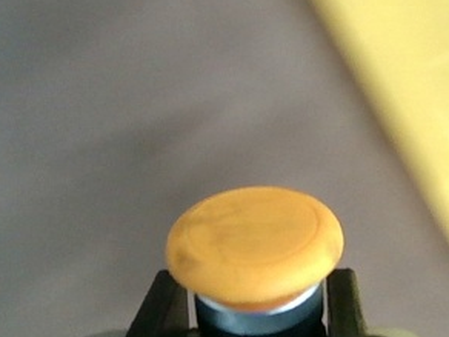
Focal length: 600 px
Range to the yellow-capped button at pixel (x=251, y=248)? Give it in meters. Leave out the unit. 0.127
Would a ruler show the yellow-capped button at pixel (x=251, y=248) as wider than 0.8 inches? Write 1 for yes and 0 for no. 1
